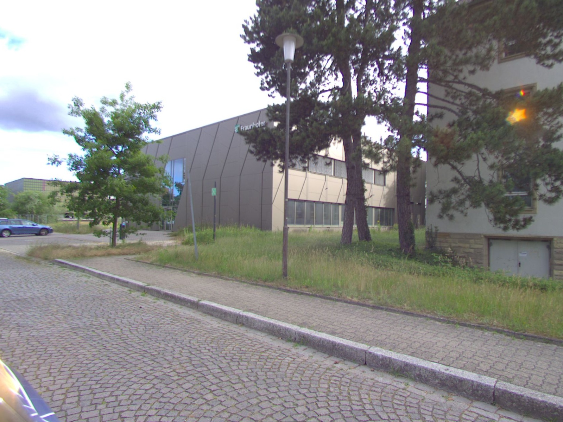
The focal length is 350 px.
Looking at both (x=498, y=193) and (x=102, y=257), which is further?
(x=102, y=257)

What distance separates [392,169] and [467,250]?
10072 millimetres

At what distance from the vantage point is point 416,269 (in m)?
9.17

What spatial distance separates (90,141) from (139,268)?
29.1 feet

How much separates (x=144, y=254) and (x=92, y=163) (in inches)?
160

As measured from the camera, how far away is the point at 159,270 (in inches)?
401

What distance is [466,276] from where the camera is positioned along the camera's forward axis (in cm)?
847

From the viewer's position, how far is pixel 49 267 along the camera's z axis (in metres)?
12.0

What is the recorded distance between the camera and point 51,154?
14.9 meters

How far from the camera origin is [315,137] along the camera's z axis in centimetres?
1125

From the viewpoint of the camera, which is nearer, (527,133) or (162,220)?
(527,133)

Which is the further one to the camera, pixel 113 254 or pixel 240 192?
pixel 240 192

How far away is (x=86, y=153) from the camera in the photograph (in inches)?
576

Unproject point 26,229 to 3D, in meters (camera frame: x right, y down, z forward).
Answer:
(-21.83, 1.54, 31.14)

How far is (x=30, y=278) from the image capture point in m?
9.41

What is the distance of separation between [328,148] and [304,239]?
12101 millimetres

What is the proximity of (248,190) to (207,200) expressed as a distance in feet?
18.9

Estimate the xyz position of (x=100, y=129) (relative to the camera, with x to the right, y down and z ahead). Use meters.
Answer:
(-7.84, -3.46, 15.64)

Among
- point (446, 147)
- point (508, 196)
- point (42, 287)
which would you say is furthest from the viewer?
point (508, 196)

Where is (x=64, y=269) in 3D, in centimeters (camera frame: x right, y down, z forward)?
(-697, 183, 1162)

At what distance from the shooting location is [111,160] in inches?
572

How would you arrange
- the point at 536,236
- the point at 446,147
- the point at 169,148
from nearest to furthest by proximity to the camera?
the point at 446,147 → the point at 536,236 → the point at 169,148

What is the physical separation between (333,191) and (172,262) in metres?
23.2
